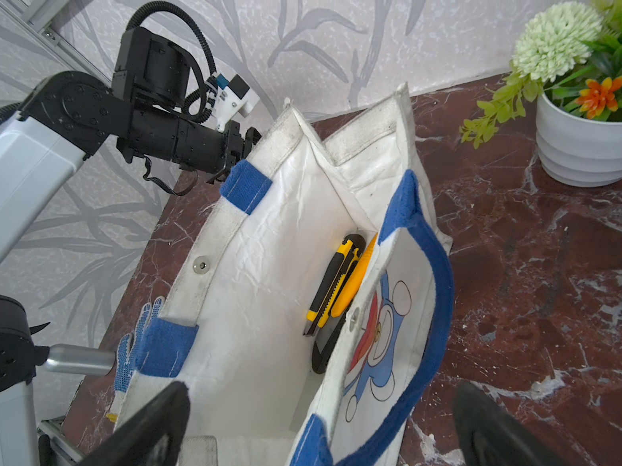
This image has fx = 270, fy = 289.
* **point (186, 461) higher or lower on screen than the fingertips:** Lower.
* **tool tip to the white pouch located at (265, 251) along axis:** 18.7 cm.
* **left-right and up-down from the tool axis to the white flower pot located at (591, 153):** Right: 27.5 cm; up: 4.1 cm.
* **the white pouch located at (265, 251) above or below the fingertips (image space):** Above.
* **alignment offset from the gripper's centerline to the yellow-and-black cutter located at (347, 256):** Right: 3.9 cm; down: 10.7 cm.
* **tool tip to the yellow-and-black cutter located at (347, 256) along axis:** 28.3 cm.
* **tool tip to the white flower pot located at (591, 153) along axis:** 21.9 cm.
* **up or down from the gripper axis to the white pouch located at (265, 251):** Down.
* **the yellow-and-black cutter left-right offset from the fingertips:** Right: 3.9 cm.
